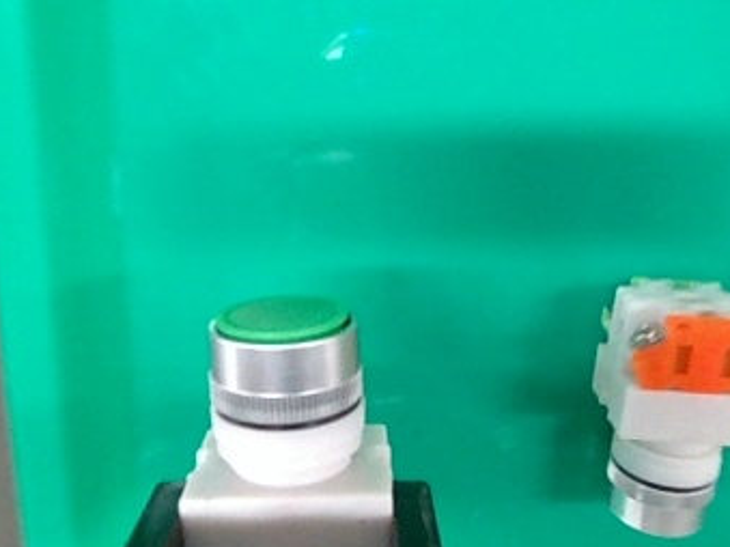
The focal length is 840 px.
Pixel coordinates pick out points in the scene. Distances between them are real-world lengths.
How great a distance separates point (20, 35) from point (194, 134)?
0.050 meters

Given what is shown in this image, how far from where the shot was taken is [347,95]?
0.214 metres

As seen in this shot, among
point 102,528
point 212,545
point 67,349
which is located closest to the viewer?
point 212,545

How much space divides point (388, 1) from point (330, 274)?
0.074 m

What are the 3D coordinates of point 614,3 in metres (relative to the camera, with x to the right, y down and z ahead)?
(0.062, -0.067, 0.206)

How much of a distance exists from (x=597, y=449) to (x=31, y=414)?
0.516 feet

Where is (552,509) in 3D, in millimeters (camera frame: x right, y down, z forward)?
(55, 70, 251)

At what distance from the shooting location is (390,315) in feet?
0.764

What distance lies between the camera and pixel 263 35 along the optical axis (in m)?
0.210

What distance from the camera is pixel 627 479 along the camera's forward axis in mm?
223

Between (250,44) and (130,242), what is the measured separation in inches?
2.49

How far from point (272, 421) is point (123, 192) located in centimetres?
10.6

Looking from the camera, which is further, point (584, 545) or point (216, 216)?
point (584, 545)

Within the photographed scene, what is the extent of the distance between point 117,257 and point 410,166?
8.4 centimetres

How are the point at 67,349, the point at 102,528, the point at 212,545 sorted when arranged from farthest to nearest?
the point at 102,528 > the point at 67,349 > the point at 212,545

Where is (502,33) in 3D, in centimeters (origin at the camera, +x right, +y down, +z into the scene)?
(3.4, -6.0, 20.9)

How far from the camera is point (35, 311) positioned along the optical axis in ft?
0.679

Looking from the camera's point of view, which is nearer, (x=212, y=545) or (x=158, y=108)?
(x=212, y=545)

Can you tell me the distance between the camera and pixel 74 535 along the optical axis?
8.92 inches

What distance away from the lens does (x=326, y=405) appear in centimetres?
14.4

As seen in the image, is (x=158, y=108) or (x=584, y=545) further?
(x=584, y=545)

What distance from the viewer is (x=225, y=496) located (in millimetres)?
144

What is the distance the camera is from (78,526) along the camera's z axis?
227mm
